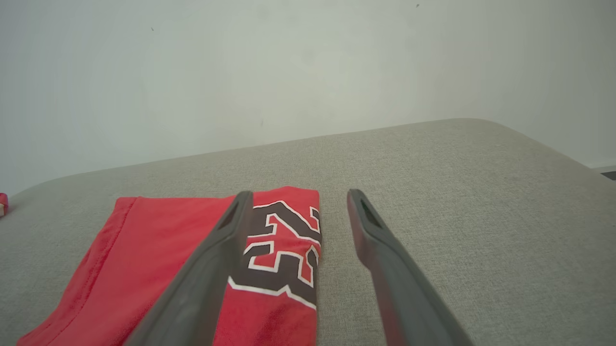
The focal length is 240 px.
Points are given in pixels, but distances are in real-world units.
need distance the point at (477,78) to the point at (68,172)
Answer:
Roughly 1140 millimetres.
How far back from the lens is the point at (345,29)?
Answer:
Roughly 492 millimetres.
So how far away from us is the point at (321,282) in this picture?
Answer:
Roughly 188 millimetres.
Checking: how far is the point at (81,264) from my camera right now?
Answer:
Roughly 203 millimetres.
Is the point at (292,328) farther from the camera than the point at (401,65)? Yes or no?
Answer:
No.
